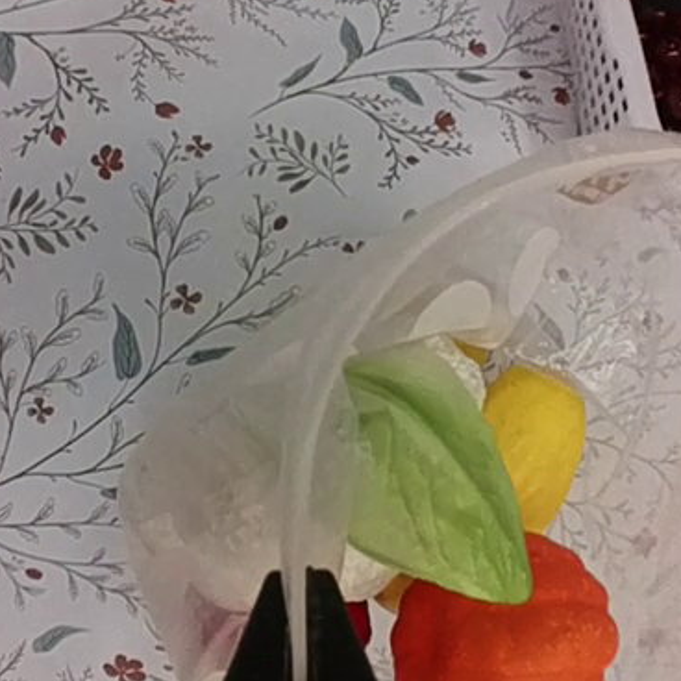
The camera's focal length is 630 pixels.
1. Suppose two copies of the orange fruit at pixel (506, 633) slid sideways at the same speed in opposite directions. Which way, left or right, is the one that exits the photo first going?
Right
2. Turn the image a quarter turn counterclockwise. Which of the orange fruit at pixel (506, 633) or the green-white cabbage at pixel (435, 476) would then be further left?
The green-white cabbage
